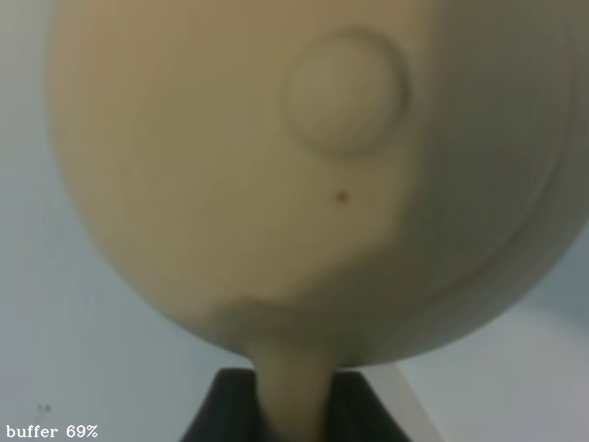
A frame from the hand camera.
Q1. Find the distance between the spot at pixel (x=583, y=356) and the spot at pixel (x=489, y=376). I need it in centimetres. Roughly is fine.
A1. 4 centimetres.

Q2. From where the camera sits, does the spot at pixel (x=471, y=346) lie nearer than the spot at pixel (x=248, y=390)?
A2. No.

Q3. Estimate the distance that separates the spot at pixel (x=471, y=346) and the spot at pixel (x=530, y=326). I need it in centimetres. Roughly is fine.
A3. 3 centimetres.

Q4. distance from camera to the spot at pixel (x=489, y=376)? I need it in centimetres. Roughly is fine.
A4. 27 centimetres.

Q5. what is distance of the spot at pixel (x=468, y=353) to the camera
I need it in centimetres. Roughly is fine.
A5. 27 centimetres.

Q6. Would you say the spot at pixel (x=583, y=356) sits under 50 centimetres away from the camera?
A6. Yes.

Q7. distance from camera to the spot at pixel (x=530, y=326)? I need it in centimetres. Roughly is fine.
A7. 25 centimetres.

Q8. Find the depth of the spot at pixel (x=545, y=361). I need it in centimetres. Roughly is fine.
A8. 25 centimetres.

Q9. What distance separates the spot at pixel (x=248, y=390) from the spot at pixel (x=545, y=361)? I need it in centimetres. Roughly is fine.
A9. 16 centimetres.

